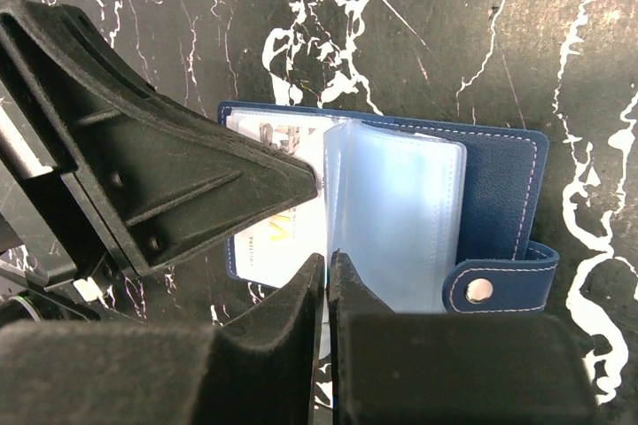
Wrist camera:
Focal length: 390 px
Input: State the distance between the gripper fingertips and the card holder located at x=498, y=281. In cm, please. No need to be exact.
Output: 6 cm
